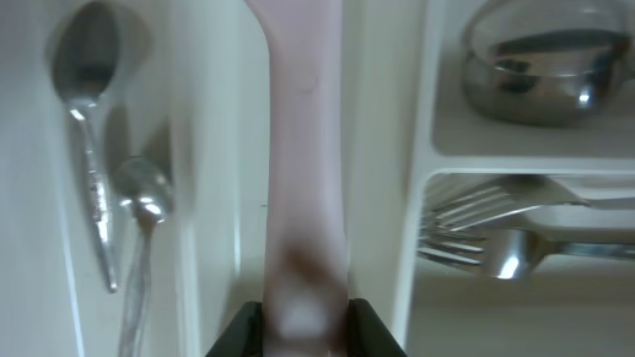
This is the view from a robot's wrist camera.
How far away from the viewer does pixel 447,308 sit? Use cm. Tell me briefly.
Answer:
In this image, the depth of pixel 447,308 is roughly 20.9 centimeters.
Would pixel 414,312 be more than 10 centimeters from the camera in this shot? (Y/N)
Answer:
Y.
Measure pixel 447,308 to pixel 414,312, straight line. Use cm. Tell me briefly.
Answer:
The actual distance between pixel 447,308 and pixel 414,312 is close to 1.8 centimeters.
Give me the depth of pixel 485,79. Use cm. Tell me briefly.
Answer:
Pixel 485,79 sits 17.7 centimeters from the camera.
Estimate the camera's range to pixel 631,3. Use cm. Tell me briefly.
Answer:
Along the camera's viewing axis, pixel 631,3 is 17.3 centimeters out.
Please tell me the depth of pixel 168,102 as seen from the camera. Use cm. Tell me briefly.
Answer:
Pixel 168,102 is at a depth of 17.1 centimeters.
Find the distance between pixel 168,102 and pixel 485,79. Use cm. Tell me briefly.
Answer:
The estimated distance from pixel 485,79 to pixel 168,102 is 13.9 centimeters.
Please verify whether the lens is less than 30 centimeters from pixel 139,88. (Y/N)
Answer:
Y.
